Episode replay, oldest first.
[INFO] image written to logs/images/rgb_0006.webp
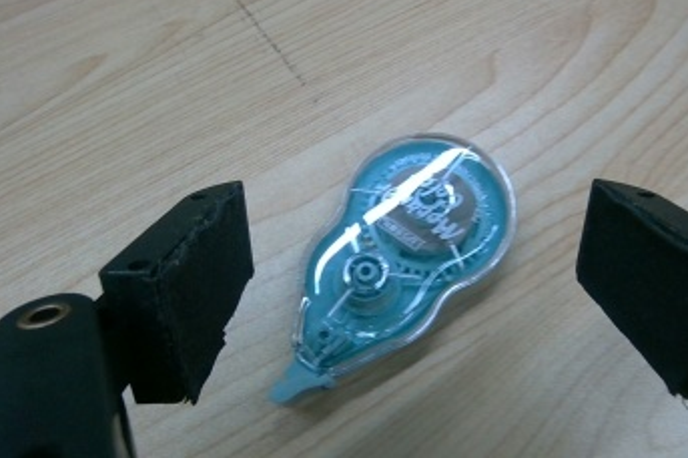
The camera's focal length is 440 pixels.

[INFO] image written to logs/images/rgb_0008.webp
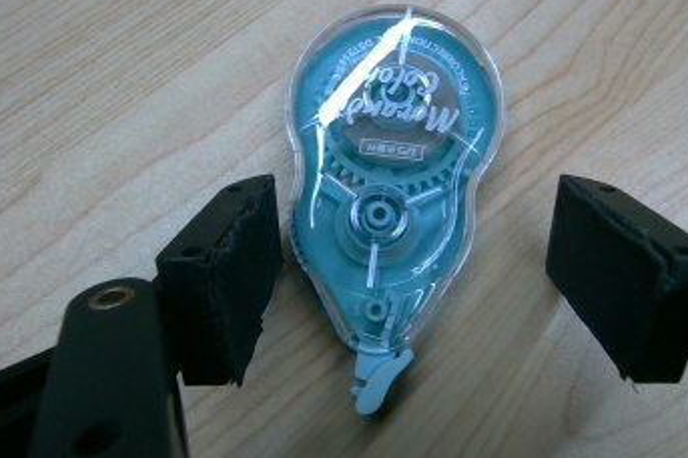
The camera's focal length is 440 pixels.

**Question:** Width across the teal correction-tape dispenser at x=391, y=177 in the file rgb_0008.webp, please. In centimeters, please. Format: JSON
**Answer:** {"answer_cm": 3.7}

